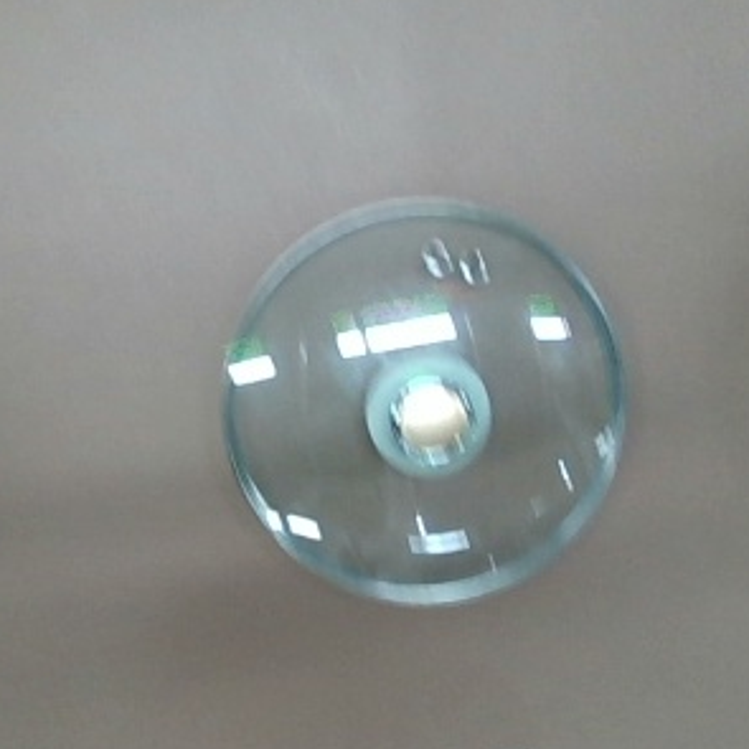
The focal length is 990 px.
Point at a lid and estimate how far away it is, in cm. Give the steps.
Position in the image: (422, 392)
Edges: (425, 201), (425, 603)
Span in the image = 603 − 201 = 402 px
True span ≈ 24.3 cm
Depth = focal length × true span ÷ span in the image = 990 × 24.3 ÷ 402 = 59.8 cm
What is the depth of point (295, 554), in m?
0.606
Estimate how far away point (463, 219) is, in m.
0.573
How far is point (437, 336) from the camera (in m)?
0.583
